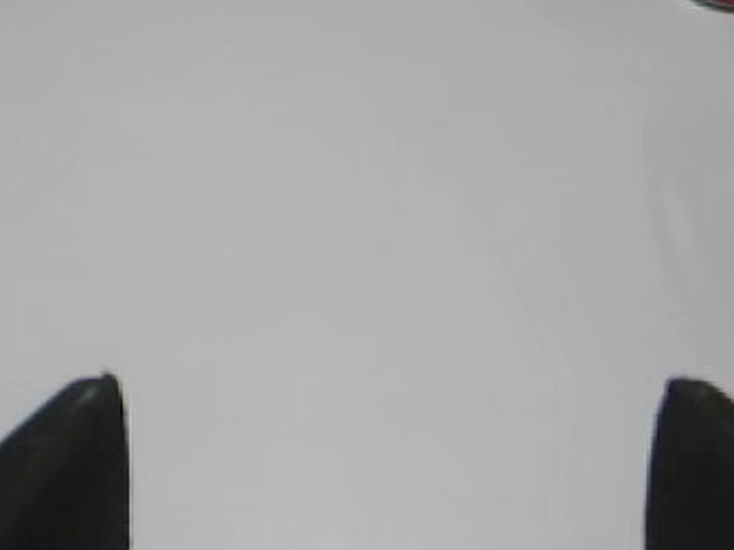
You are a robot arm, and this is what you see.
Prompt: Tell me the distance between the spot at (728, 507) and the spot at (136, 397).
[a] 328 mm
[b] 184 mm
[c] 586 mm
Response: a

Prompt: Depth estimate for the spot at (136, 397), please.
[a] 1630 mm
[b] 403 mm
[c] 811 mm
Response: b

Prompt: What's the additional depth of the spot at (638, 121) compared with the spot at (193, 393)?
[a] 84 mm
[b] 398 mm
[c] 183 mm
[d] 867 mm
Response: a

